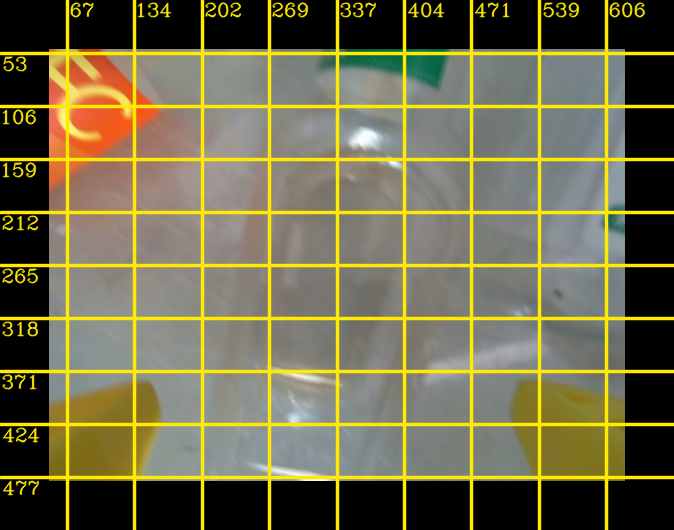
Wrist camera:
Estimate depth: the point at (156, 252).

14 centimeters

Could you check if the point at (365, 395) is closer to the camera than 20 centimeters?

yes

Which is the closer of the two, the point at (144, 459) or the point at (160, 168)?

the point at (144, 459)

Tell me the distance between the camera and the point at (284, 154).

13 centimeters

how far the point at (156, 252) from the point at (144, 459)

7 centimeters

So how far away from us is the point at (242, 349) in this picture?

15 centimeters

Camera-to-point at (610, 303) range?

15 centimeters

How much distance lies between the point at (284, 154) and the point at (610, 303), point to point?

15 centimeters

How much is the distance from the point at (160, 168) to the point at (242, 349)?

8 centimeters

